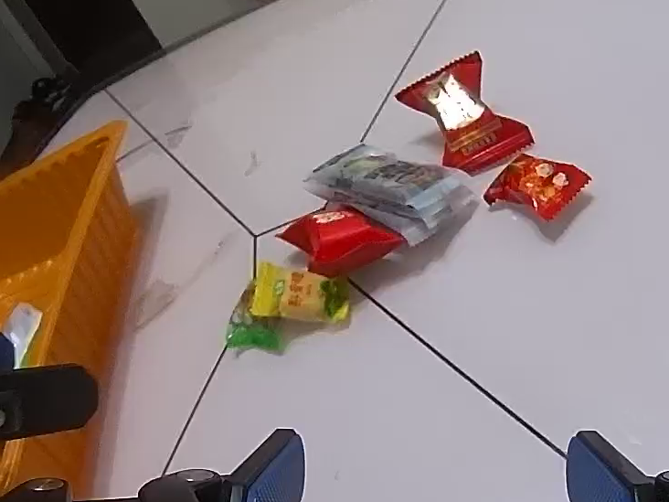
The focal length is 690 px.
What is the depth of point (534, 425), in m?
0.260
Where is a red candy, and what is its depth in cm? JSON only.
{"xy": [343, 240], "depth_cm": 31.6}
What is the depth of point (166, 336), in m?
0.361
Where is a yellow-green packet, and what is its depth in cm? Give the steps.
Pixel: (281, 293)
Edges: (253, 288), (348, 303)
Apparent size = √((348 - 253)² + (303 - 288)²) = 96 px
Physical size ≈ 4.7 cm
Distance from the camera = focal length × physical size / apparent size = 690 × 4.7 / 96 = 33.8 cm
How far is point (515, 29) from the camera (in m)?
0.439
